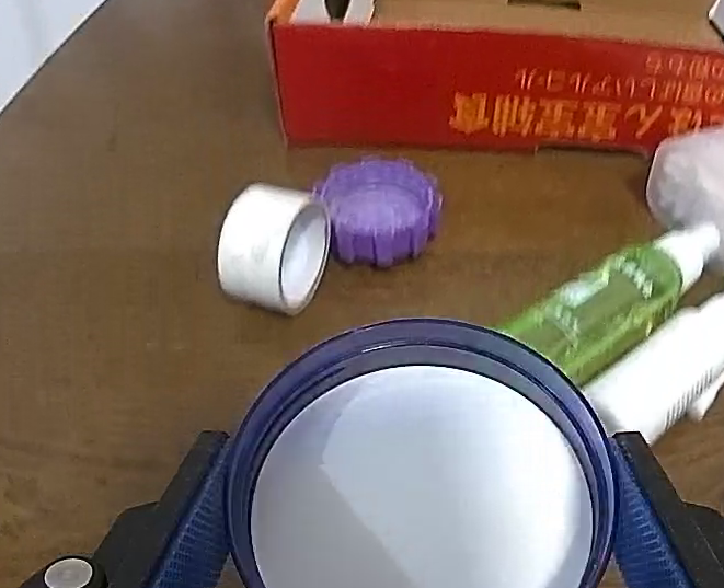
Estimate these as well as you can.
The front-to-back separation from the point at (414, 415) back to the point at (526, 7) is 35.5 centimetres.
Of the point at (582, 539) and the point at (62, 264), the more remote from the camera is the point at (62, 264).
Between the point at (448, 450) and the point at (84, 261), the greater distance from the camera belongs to the point at (84, 261).
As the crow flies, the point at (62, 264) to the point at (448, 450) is 23.5 centimetres.
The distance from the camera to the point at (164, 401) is 23.4 centimetres.
